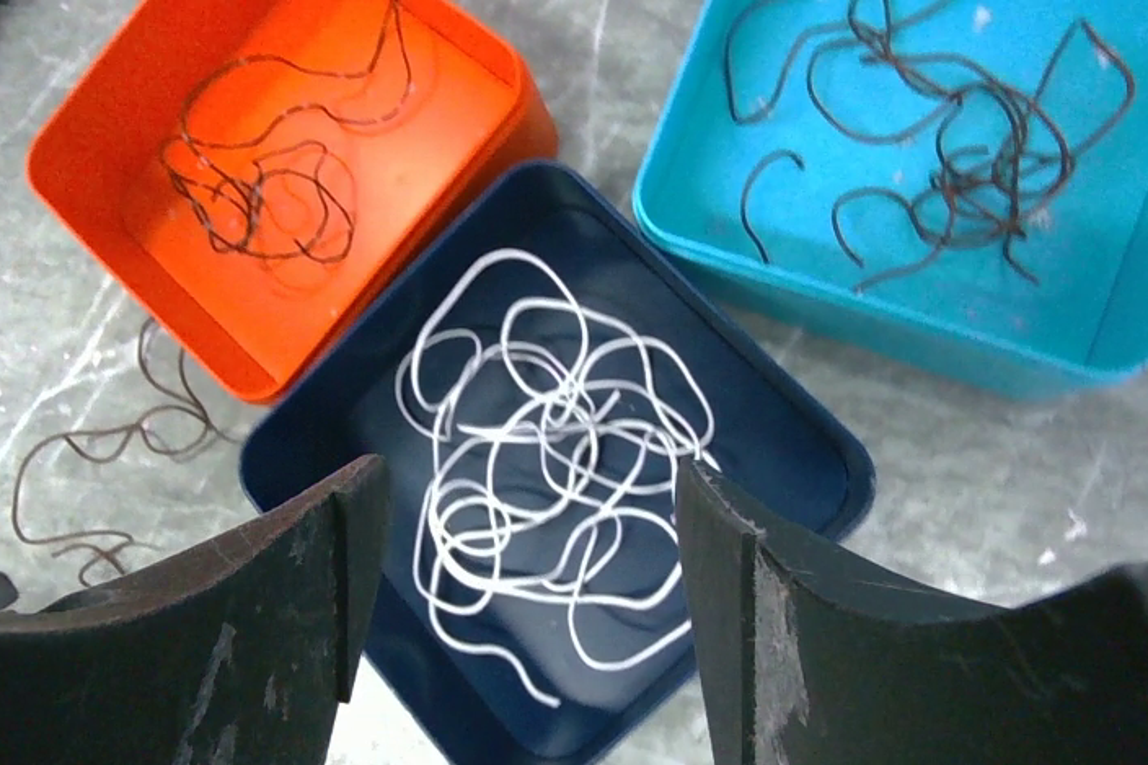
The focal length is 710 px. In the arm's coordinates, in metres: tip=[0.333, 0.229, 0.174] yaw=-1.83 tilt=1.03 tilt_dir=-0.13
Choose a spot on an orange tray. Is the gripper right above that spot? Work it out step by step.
Orange tray: at (255, 313)
Where the gripper would land: (623, 486)
Offset right in the image ≈ -0.185 m
Offset up in the image ≈ 0.086 m
Image right, in the arm's axes = (cos(yaw), sin(yaw)) = (cos(-1.83), sin(-1.83)) = (-0.256, -0.967)
Image up, in the arm's axes = (-sin(yaw), cos(yaw)) = (0.967, -0.256)
Move = offset right × image right + offset up × image up = -0.185 × (-0.256, -0.967) + 0.086 × (0.967, -0.256) = (0.131, 0.157) m
Goal = tip + move = (0.333, 0.229) + (0.131, 0.157) = (0.464, 0.386) m
Length of the move = √(0.131² + 0.157²) = 0.204 m
Lined up (within 0.02 m)? 0.204 ≥ 0.02, so no
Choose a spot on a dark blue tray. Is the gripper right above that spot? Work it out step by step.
Dark blue tray: at (788, 452)
Where the gripper would land: (623, 486)
Offset right in the image ≈ 0.068 m
Offset up in the image ≈ 0.014 m
Image right, in the arm's axes = (cos(yaw), sin(yaw)) = (cos(-1.83), sin(-1.83)) = (-0.256, -0.967)
Image up, in the arm's axes = (-sin(yaw), cos(yaw)) = (0.967, -0.256)
Move = offset right × image right + offset up × image up = 0.068 × (-0.256, -0.967) + 0.014 × (0.967, -0.256) = (-0.004, -0.069) m
Goal = tip + move = (0.333, 0.229) + (-0.004, -0.069) = (0.329, 0.160) m
Length of the move = √((-0.004)² + (-0.069)²) = 0.069 m
Lined up (within 0.02 m)? 0.069 ≥ 0.02, so no
